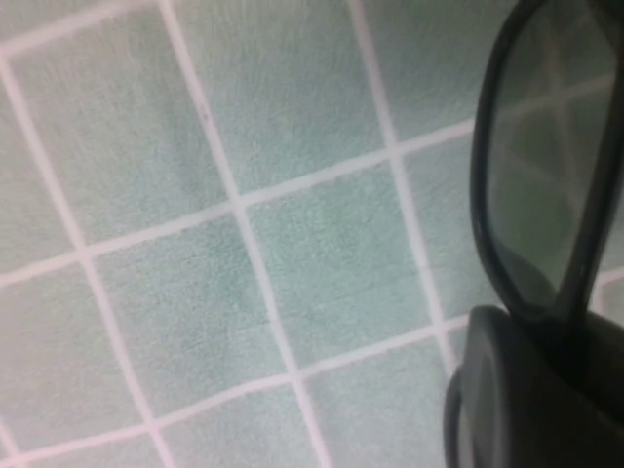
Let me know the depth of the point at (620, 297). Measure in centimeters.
about 15.9 centimeters
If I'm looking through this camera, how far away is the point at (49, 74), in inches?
about 5.2 inches
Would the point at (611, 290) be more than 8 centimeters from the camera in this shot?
yep
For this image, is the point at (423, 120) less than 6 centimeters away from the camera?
nope
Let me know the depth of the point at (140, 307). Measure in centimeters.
about 15.1 centimeters
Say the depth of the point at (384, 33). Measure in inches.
about 5.3 inches
